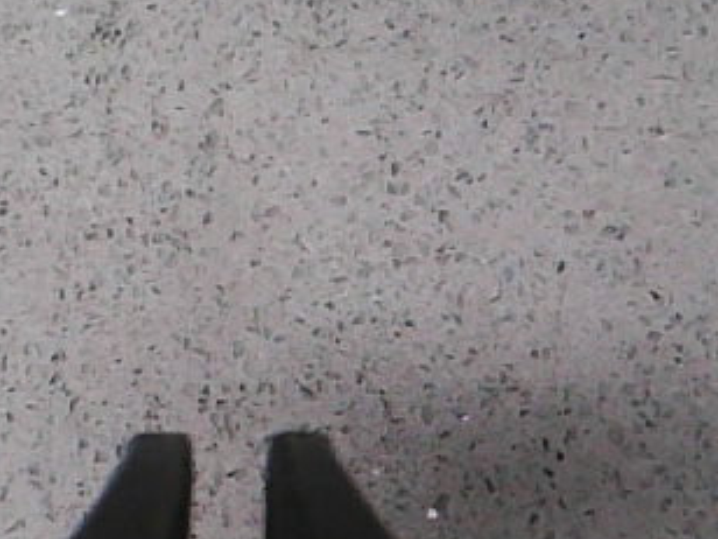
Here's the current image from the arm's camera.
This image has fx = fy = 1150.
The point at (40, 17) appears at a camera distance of 256 millimeters.
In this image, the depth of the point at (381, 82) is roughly 262 millimeters.
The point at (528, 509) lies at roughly 239 millimeters from the camera.
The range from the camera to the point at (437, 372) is 245 millimeters.
